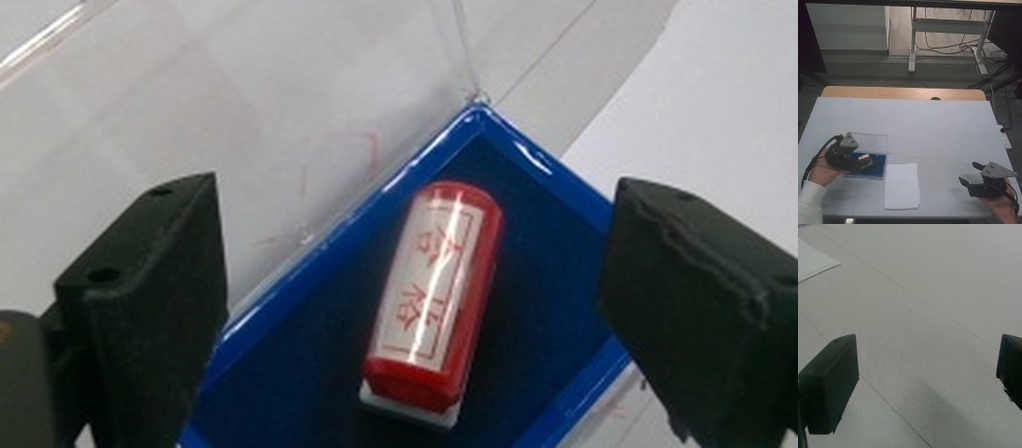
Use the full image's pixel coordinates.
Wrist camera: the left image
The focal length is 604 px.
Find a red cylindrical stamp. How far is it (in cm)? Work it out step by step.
Location: (431, 302)
Opposite edges: (404, 413), (466, 184)
Apparent size = sqrt((466 - 404)^2 + (413 - 184)^2) = 237 px
Actual size ≈ 5.8 cm
Distance = focal length * actual size / apparent size = 604 * 5.8 / 237 = 14.8 cm
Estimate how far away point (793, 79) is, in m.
0.198
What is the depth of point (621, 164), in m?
0.191
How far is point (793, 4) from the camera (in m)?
0.207
